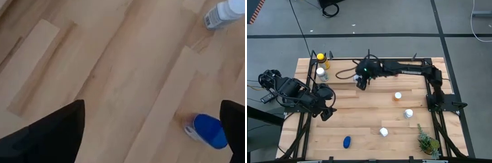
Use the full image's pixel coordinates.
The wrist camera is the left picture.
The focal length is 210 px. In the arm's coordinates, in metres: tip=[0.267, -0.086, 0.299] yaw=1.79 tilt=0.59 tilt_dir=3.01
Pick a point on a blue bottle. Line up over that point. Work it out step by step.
Blue bottle: at (208, 130)
Spot straight below the gripper: (105, 116)
Offset right in the image ~ 0.161 m
Offset up in the image ~ -0.024 m
Image right, in the arm's axes = (cos(yaw), sin(yaw)) = (cos(1.79), sin(1.79)) = (-0.217, 0.976)
Image up, in the arm's axes = (-sin(yaw), cos(yaw)) = (-0.976, -0.217)
Move = offset right * image right + offset up * image up = 0.161 * (-0.217, 0.976) + (-0.024) * (-0.976, -0.217) = (-0.012, 0.162) m
Goal = tip + move = (0.267, -0.086) + (-0.012, 0.162) = (0.255, 0.076) m
Distance to move = sqrt((-0.012)**2 + 0.162**2) = 0.162 m
Lined up before the move (within 0.02 m)? 0.162 >= 0.02, so no
